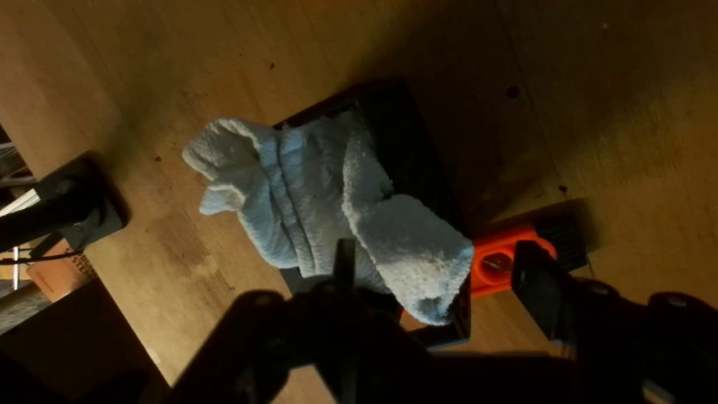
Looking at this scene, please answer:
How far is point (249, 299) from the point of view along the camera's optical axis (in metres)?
0.111

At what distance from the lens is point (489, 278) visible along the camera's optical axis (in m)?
0.311

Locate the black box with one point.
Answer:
(409, 151)

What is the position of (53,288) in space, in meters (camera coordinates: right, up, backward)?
(-0.710, -0.193, -0.953)

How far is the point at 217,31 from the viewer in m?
0.324

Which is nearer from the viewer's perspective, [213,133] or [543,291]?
[543,291]

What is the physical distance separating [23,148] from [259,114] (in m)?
0.264

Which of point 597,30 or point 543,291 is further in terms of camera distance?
point 597,30

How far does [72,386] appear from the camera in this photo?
2.342 feet

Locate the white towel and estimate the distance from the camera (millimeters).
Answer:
(313, 191), 191 millimeters

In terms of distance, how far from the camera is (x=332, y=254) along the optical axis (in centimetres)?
19.8

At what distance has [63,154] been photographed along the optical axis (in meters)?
0.399

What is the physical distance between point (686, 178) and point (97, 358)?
0.908m

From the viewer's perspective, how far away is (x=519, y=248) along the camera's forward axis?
6.52 inches

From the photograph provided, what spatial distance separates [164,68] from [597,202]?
35.4 centimetres

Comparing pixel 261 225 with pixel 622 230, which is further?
pixel 622 230

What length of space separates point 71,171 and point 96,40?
0.125 meters

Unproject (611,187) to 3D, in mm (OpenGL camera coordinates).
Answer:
(173, 12, -284)

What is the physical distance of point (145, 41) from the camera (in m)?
0.343
